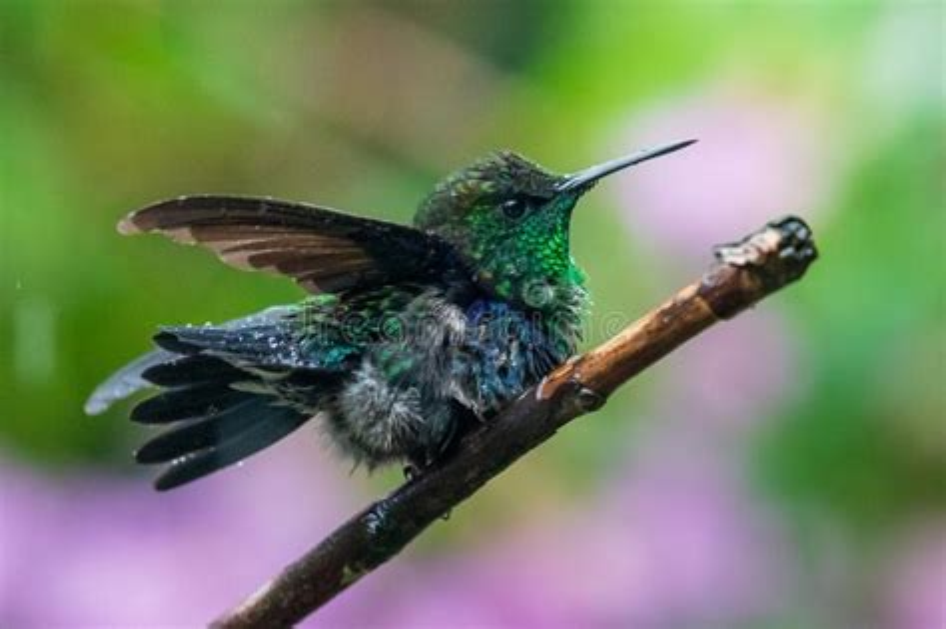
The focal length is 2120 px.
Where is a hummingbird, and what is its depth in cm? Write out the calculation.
Position in the image: (368, 320)
Opposite edges: (86, 410), (691, 140)
Span in pixels = √((691 − 86)² + (410 − 140)²) = 663 px
Real span ≈ 9.5 cm
Depth = focal length × real span / span in pixels = 2120 × 9.5 / 663 = 30.4 cm
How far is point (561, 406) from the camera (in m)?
0.256
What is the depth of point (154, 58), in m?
0.447
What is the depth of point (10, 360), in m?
0.390
